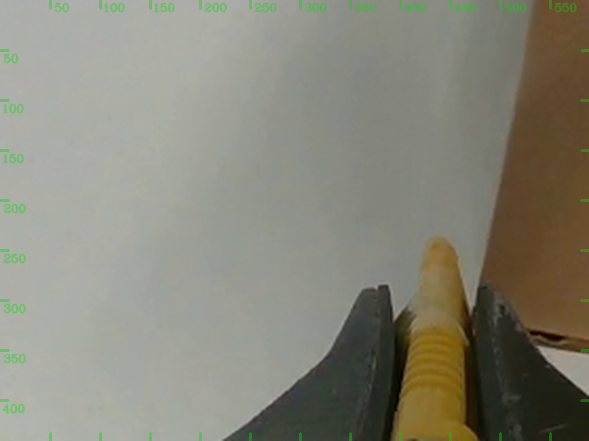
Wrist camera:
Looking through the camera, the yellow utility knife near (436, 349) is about 11.3 cm away.
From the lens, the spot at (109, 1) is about 32.3 cm away.
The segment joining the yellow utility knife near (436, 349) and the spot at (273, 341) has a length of 18.1 cm.
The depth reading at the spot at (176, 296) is 30.2 cm.
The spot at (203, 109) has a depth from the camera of 30.8 cm.
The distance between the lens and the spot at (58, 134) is 32.2 cm.
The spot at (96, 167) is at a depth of 31.6 cm.
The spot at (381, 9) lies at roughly 29.4 cm from the camera.
